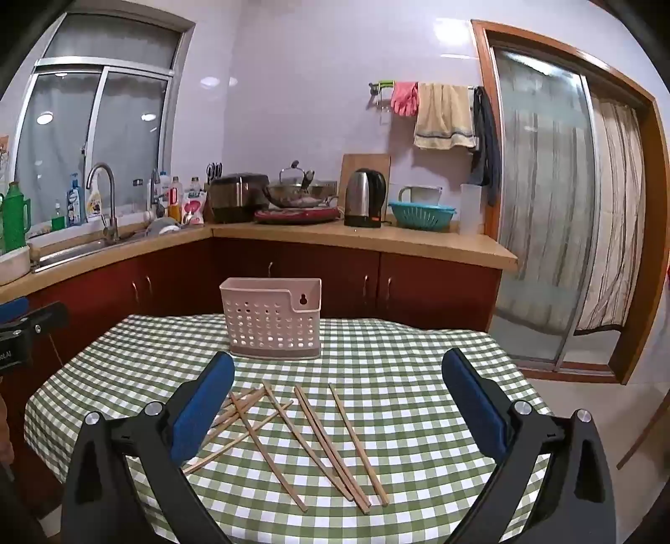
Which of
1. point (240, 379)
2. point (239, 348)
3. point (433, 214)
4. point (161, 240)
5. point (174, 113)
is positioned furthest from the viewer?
point (174, 113)

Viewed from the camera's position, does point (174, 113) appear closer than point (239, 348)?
No

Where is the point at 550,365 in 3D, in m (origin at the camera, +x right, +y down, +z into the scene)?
(1.475, 0.572, 1.254)

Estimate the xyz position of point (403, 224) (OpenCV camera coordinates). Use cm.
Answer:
(27.7, -24.5, 103.5)

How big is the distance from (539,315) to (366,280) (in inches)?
51.24

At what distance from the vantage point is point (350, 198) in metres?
0.970

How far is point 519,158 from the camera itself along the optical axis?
1.091 metres

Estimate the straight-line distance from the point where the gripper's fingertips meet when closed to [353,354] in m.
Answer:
0.394

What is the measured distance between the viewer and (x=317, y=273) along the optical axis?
865mm

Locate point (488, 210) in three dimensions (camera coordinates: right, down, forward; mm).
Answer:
(709, -336, 1021)

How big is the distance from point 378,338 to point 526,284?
1.268 meters

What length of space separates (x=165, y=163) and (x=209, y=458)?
1.658m

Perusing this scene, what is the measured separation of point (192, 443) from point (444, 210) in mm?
1014

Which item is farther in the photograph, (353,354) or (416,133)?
(416,133)

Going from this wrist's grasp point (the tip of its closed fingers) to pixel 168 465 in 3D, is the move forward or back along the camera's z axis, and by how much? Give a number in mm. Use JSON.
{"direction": "back", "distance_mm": 85}

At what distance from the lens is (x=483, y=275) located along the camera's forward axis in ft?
2.148

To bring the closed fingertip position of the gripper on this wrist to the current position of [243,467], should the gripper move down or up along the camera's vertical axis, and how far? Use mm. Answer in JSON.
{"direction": "down", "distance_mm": 193}

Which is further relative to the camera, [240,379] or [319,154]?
[319,154]

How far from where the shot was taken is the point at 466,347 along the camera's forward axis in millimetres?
523

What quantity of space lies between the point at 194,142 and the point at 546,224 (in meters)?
2.260

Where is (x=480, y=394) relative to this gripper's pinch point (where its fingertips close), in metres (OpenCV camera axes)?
(0.051, 0.004, -0.053)

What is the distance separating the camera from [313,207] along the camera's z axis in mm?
1060

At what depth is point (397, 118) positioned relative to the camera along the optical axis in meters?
1.092

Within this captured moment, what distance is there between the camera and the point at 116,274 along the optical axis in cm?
60.9

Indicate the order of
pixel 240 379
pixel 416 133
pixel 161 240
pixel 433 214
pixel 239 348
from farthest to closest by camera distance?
pixel 416 133 → pixel 433 214 → pixel 161 240 → pixel 239 348 → pixel 240 379

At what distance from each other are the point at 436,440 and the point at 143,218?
1538 millimetres

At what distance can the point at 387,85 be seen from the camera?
0.991m
